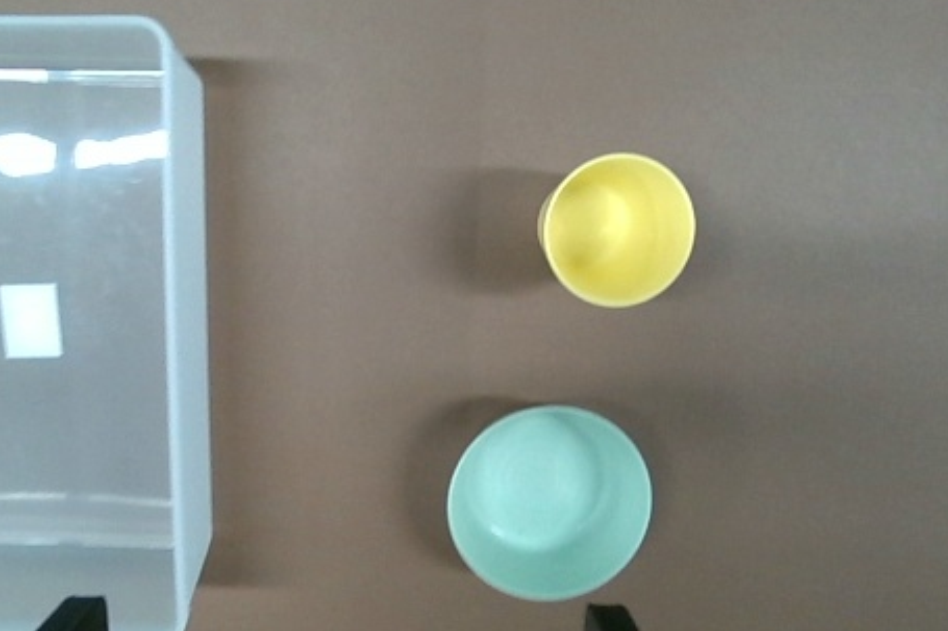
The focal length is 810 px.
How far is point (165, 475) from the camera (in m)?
0.516
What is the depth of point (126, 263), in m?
0.493
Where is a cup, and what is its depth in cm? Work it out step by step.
Pixel: (615, 221)
Edge pixels: (564, 284), (674, 174)
Size in the image = √((674 − 564)² + (284 − 174)²) = 156 px
Actual size ≈ 8.9 cm
Distance = focal length × actual size / size in the image = 810 × 8.9 / 156 = 46.2 cm
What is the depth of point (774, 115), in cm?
47.6
